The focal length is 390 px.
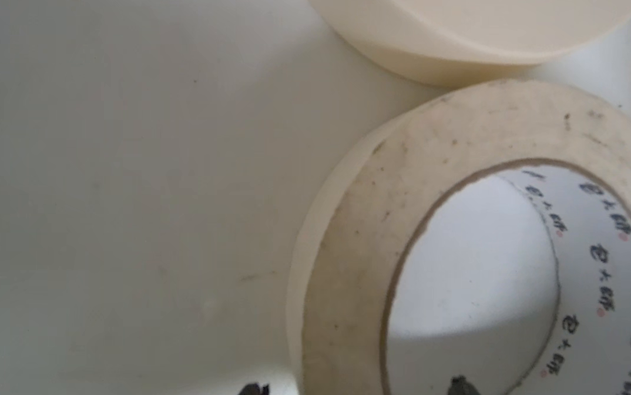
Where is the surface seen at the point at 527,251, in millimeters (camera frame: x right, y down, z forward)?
(75, 18, 132)

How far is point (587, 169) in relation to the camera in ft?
0.309

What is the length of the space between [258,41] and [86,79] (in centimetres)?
4.6

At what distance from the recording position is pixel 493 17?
0.090 meters

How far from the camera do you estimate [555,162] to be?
0.093 m

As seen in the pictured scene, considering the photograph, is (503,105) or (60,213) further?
(60,213)

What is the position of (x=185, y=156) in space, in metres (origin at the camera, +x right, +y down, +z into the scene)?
(-0.035, -0.011, 0.115)

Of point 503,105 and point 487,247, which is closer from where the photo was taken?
point 503,105

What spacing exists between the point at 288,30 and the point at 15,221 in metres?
0.086

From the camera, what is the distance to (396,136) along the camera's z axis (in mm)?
87

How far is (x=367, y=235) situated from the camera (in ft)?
0.283

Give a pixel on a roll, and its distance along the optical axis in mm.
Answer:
[353, 265], 86 mm

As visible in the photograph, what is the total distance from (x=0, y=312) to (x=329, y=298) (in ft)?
0.284

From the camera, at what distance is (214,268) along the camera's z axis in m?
0.118

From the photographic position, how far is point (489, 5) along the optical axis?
90mm

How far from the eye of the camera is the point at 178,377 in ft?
0.387
